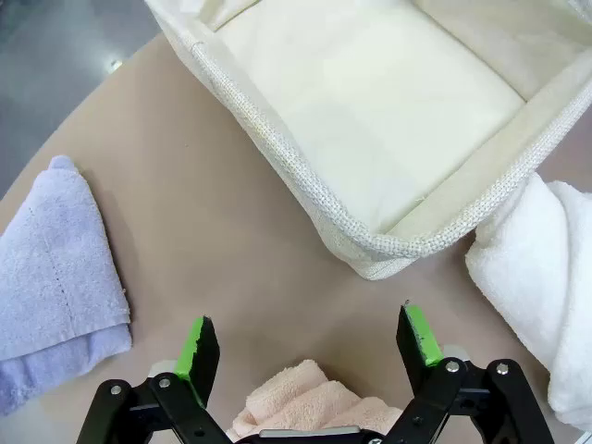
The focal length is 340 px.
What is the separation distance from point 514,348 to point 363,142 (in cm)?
20.5

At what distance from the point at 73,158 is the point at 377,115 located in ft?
0.987

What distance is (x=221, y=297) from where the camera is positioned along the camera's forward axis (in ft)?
0.835

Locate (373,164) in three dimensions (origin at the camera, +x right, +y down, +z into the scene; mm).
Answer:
(58, -46, 243)

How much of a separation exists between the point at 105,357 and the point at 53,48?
7.496 feet

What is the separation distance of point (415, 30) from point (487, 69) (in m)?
0.072

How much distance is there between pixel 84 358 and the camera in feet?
0.699

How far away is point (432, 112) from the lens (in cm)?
24.0

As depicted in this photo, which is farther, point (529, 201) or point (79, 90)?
point (79, 90)

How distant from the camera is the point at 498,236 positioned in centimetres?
17.0

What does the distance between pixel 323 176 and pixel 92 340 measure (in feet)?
0.723

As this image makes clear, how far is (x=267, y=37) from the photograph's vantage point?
26.9cm

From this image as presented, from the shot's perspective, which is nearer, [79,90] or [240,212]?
[240,212]

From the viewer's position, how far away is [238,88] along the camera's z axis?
0.130 m

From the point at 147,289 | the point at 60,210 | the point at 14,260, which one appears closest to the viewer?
the point at 14,260

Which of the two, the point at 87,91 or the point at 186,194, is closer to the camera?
the point at 186,194

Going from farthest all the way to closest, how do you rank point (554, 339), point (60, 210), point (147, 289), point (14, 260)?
point (147, 289) → point (60, 210) → point (14, 260) → point (554, 339)

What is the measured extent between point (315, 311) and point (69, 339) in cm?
18.4

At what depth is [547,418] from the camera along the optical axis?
199 millimetres

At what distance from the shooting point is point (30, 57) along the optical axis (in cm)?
158.4

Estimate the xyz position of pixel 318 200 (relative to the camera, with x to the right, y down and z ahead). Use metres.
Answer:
(0.008, -0.008, 0.113)

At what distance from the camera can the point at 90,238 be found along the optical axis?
24.1cm

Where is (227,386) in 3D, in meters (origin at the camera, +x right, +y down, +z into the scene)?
(-0.054, 0.129, 0.246)
